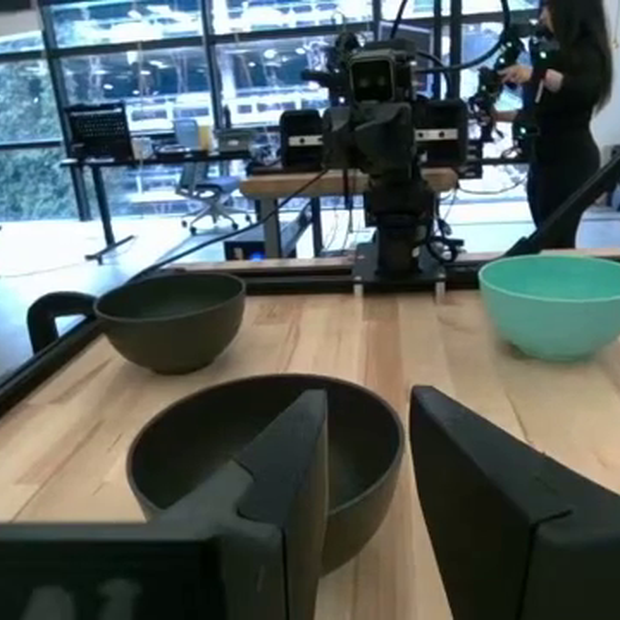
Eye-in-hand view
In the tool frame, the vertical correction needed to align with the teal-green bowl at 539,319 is 12 cm down.
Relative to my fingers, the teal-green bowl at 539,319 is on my right.
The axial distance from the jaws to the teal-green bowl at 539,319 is 37 cm.
